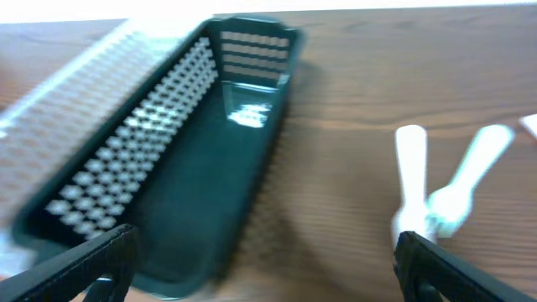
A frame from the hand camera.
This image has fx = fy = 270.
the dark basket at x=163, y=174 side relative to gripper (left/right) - Left
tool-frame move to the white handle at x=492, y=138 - 23.4 cm to the right, 3.5 cm down and 18.9 cm forward
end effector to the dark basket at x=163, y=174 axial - 18.2 cm
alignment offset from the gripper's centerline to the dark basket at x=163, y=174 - 11.2 cm to the left and 7.5 cm down
